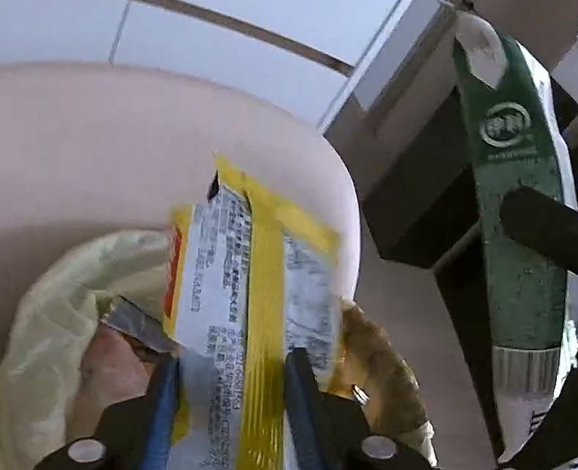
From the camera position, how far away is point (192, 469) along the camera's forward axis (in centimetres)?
10.8

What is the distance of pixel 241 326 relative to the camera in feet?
0.389

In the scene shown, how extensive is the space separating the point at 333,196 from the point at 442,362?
58.80 inches

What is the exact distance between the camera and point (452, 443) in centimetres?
134.9

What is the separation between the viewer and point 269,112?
0.273 metres

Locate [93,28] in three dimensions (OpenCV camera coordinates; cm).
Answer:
(-30.9, -34.6, 63.2)

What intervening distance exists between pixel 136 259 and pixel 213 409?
14.2 cm

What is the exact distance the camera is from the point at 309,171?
0.294 m

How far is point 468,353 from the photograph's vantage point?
169.8 centimetres

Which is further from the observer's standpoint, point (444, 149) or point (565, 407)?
point (444, 149)

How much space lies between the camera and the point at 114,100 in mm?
212

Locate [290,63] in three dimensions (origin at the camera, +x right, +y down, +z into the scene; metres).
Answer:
(0.009, -0.307, 0.763)

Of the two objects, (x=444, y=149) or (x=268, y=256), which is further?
(x=444, y=149)

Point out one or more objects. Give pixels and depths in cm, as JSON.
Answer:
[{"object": "lined trash bin", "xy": [60, 377], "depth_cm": 16.7}, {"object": "yellow wrapper", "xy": [242, 319], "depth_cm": 12.0}]

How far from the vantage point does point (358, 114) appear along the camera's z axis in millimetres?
2729

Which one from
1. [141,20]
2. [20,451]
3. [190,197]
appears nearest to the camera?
[20,451]

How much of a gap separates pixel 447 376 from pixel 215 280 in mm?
1648

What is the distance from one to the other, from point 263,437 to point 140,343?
12.3cm
